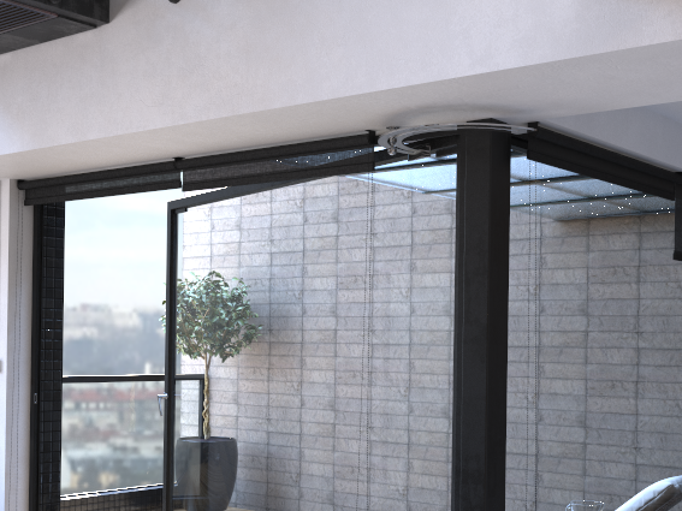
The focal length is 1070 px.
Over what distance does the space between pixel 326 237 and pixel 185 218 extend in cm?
137

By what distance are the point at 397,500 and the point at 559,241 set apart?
113 centimetres

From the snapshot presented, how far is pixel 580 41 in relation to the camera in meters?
2.77

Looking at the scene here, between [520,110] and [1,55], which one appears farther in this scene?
[1,55]

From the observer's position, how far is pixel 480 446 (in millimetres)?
3453

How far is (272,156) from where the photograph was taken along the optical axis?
4.08 meters

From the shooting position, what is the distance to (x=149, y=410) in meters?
8.35

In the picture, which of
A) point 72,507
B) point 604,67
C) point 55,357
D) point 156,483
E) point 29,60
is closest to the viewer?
point 604,67

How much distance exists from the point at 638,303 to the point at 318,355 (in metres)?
1.36

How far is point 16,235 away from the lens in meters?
5.12

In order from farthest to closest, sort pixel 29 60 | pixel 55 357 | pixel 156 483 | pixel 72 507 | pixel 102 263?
pixel 102 263, pixel 156 483, pixel 72 507, pixel 55 357, pixel 29 60

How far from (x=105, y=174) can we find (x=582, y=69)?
97.1 inches

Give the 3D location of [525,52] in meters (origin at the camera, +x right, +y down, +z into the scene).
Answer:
(0.49, -0.54, 2.88)

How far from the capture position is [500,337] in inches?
139

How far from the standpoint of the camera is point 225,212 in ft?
16.9

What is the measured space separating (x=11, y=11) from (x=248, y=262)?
1.56 m

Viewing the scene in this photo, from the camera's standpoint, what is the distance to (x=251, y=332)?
16.0 ft

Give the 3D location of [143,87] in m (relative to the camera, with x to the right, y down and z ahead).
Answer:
(-0.70, -0.60, 3.89)

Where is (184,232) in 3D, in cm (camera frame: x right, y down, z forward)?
(-80, -11, 554)

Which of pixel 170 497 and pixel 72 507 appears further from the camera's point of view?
pixel 72 507

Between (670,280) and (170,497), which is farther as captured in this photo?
(170,497)

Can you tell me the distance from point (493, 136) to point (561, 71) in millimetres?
628

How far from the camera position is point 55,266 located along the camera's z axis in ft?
17.3
